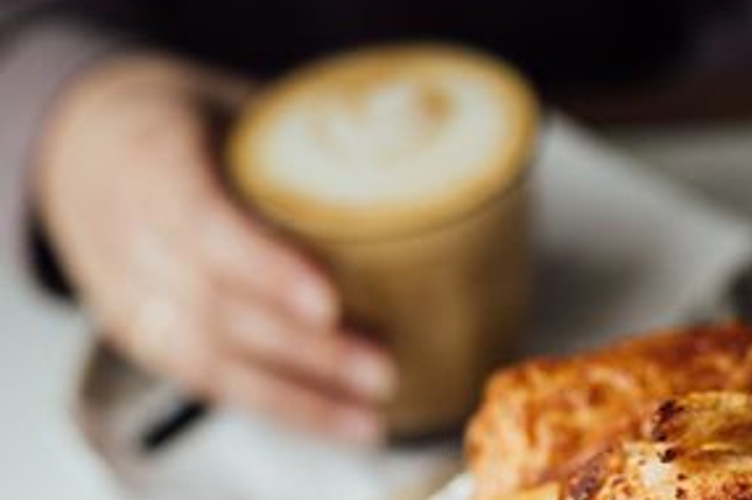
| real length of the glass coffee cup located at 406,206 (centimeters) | 10 |
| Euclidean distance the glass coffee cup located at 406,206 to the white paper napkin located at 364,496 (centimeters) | 8 |
